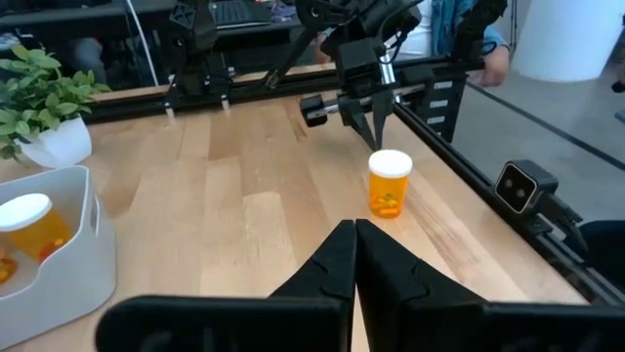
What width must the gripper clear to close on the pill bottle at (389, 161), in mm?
40 mm
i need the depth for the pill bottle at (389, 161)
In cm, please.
33.7 cm
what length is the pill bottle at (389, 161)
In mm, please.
75 mm
